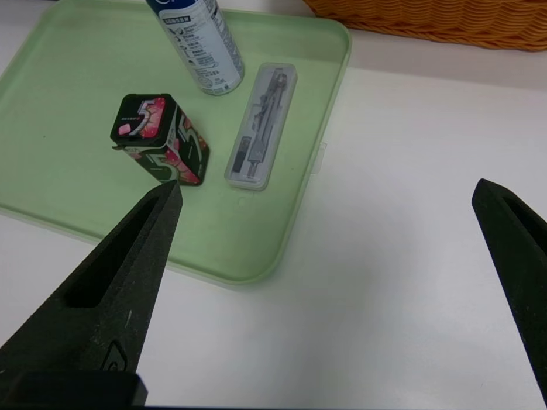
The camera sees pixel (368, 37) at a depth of 36 cm.
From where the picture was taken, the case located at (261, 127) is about 33 cm away.
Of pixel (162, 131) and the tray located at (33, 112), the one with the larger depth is the tray located at (33, 112).
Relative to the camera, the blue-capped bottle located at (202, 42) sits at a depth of 31 cm.
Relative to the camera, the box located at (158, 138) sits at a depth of 27 cm.
